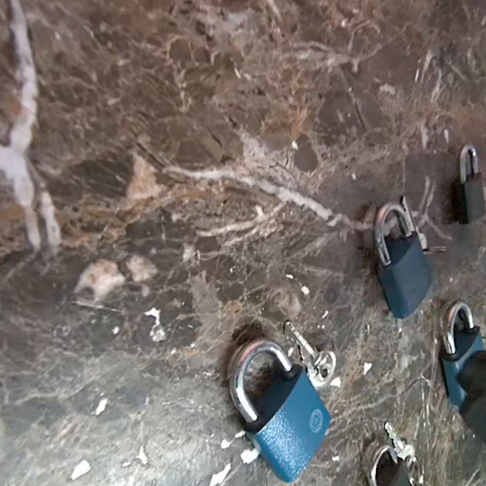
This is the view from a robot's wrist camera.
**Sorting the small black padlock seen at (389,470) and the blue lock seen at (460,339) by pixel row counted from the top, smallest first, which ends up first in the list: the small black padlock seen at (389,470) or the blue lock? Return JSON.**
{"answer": "the blue lock"}

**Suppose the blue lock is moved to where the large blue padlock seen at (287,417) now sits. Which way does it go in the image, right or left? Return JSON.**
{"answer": "left"}

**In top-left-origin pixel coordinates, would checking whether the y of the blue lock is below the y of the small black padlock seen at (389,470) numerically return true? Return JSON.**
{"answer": "yes"}

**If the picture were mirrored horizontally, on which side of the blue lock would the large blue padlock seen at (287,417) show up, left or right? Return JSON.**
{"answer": "right"}

